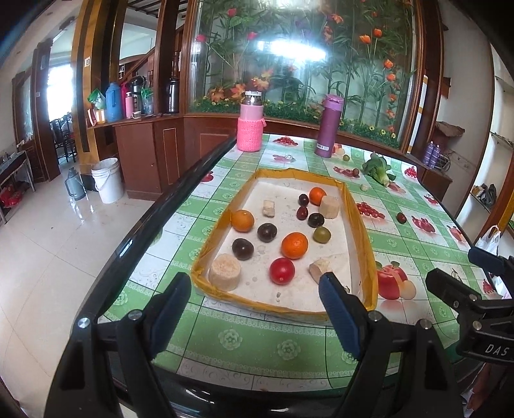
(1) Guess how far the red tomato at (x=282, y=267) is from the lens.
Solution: 21.1 centimetres
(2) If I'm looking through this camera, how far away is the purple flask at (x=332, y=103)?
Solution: 51.0 centimetres
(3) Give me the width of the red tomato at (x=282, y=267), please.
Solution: 2.9 centimetres
